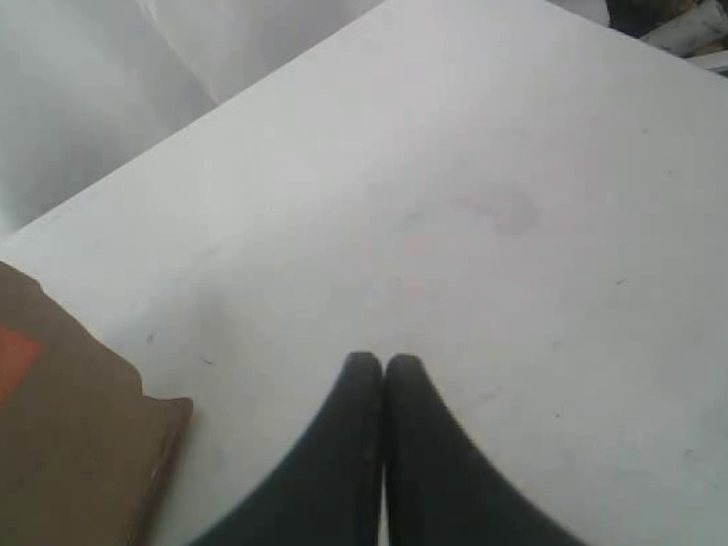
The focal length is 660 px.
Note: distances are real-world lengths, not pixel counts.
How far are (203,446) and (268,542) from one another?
31.8 centimetres

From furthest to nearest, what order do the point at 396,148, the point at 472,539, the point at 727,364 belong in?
the point at 396,148
the point at 727,364
the point at 472,539

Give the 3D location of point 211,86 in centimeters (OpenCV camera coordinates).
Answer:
(-17.4, -21.3, 74.8)

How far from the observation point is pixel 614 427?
26.2 cm

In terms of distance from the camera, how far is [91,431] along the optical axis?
12.76 inches

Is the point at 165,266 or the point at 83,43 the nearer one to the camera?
the point at 165,266

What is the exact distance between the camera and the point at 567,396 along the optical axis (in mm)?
281

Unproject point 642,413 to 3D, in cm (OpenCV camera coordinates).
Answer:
(10.8, 5.4, 26.0)

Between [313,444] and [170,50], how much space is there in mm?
710

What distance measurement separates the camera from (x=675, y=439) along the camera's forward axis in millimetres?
248

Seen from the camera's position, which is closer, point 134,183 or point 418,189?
point 418,189

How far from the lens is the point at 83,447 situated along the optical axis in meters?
0.32

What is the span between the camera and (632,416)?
26.2cm

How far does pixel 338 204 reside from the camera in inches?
18.22

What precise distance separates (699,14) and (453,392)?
4.069 ft

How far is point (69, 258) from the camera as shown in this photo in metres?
0.62

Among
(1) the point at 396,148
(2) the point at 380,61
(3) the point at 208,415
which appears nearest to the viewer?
(3) the point at 208,415

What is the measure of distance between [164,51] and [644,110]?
52.8 cm

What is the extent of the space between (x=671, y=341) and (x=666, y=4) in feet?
4.09

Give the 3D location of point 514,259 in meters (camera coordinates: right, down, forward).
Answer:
(0.079, -0.007, 0.347)

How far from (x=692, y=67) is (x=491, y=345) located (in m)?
0.21

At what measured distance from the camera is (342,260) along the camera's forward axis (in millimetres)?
417

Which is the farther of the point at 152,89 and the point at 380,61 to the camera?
the point at 152,89
